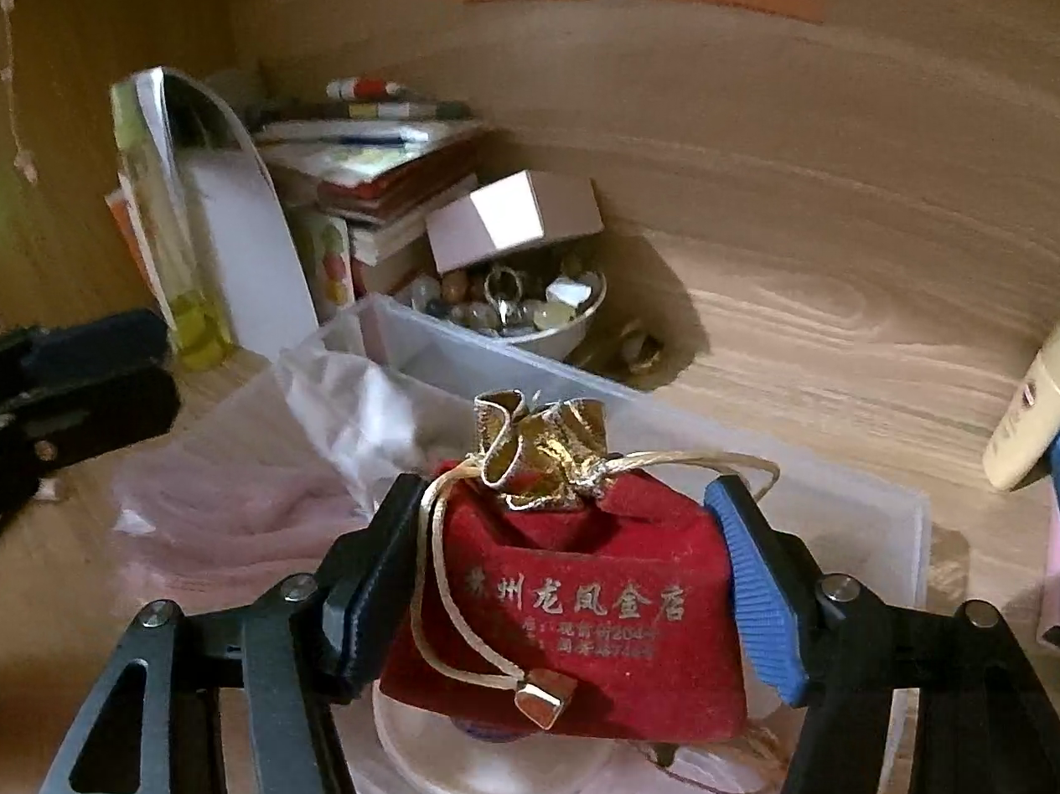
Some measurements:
**For grasp planning: is the width of the white box at pixel (523, 210) less than 2 cm?
(A) Yes (B) No**
(B) No

**to bring the red velvet pouch at pixel (612, 592) to the white box at pixel (523, 210), closer to camera or farther from camera?
(A) farther (B) closer**
(A) farther

**To put the red velvet pouch at pixel (612, 592) at the white box at pixel (523, 210), which way in the frame must it move? Pick up or down.
(A) down (B) up**
(B) up

